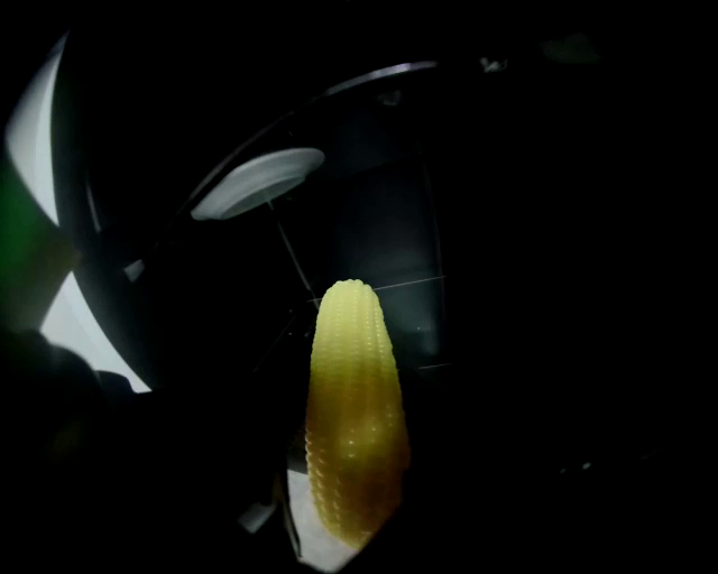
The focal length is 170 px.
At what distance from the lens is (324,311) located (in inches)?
4.39

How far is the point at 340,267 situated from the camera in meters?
0.33

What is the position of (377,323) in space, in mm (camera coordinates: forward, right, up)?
(106, 11, -25)

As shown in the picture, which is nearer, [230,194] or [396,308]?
[230,194]

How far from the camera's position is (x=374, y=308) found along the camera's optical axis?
112 mm

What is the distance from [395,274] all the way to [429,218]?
0.12 m

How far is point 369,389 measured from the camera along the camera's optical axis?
0.257 ft

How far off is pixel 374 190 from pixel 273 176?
16.9cm

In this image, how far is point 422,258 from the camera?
0.941ft

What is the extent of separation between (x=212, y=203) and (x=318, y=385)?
19.1 cm

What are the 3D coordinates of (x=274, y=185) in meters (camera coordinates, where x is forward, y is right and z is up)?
(0.156, -0.091, 0.106)

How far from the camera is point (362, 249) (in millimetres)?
307

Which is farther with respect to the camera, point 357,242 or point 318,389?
point 357,242

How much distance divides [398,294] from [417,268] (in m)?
0.07

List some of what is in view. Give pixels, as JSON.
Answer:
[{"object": "yellow corn", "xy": [352, 415]}]

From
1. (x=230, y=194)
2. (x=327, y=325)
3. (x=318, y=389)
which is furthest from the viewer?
(x=230, y=194)

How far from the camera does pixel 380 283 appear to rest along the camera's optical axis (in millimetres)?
328

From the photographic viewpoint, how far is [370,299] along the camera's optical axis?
11.5 centimetres
